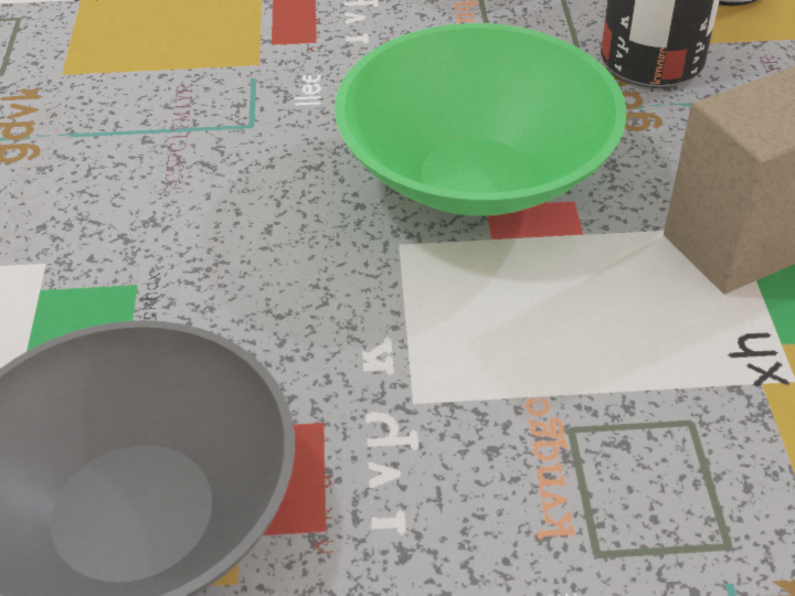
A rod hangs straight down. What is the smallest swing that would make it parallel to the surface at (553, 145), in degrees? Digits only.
47

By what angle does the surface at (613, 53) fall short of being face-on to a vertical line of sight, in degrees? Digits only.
90

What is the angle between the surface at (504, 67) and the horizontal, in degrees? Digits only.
51

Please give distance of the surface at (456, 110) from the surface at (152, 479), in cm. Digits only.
23.0

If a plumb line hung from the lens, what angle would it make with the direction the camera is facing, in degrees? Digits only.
44

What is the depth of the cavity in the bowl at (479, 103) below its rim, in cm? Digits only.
3.8

